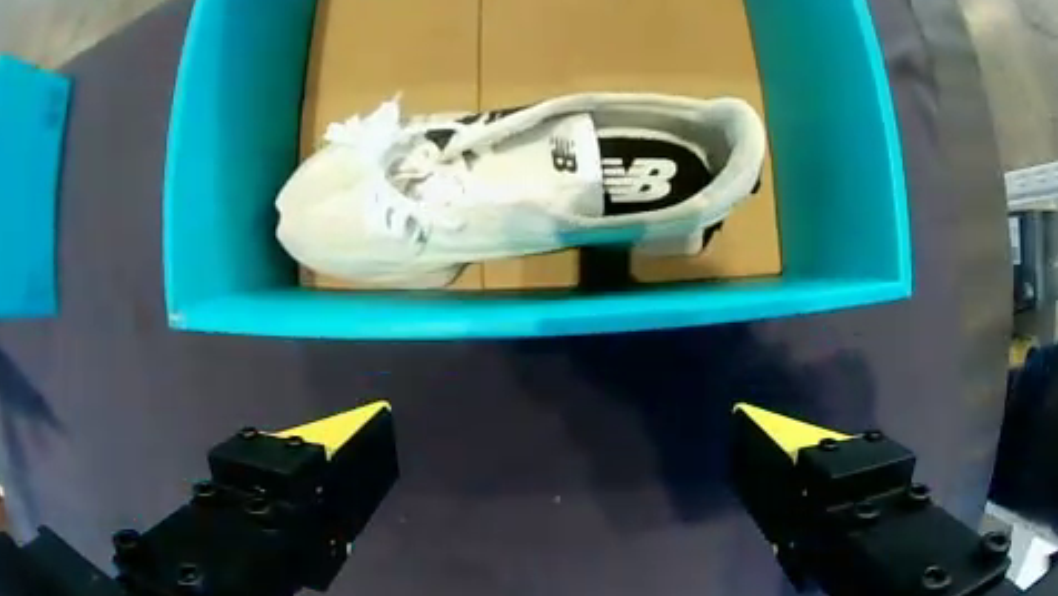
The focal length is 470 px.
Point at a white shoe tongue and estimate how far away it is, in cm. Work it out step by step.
Pixel: (550, 163)
Edges: (474, 164), (599, 164)
Size in pixels = 599 - 474 = 125 px
Physical size ≈ 5.9 cm
Depth = focal length * physical size / size in pixels = 470 * 5.9 / 125 = 22.2 cm
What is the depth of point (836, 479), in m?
0.066
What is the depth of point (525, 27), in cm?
31.8
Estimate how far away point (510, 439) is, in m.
0.310
